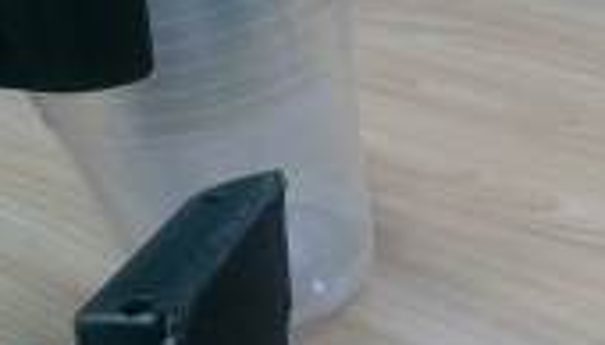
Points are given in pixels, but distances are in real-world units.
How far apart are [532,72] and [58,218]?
253 mm

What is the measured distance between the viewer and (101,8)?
10.7 cm

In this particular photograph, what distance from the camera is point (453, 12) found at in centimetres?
49.5

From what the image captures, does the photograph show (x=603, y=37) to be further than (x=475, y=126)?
Yes

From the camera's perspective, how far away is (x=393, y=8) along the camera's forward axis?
516 mm

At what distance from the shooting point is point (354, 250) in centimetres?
28.8

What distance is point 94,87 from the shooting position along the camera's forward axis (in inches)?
4.36

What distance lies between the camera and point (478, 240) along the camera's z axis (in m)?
0.32

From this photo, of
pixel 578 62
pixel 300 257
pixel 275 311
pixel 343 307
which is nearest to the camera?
pixel 275 311

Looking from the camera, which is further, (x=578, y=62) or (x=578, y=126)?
(x=578, y=62)

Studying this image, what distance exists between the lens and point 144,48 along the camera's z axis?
4.49 inches

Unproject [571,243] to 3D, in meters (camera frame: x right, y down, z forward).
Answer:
(0.111, 0.029, 0.306)

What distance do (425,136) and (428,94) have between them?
4.2 cm

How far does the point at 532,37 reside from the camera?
453 millimetres

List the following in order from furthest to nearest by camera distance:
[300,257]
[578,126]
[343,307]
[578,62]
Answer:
1. [578,62]
2. [578,126]
3. [343,307]
4. [300,257]

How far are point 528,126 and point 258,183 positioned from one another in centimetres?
30.3

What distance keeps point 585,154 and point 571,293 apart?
0.09m

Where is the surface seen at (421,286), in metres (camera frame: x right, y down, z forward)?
(0.048, 0.045, 0.305)

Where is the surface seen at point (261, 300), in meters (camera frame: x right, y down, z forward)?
(-0.004, 0.015, 0.093)

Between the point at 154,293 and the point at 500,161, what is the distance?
0.999ft

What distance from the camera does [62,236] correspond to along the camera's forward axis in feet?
1.24

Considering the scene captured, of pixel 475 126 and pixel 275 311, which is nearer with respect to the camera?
pixel 275 311

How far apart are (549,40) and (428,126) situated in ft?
0.37
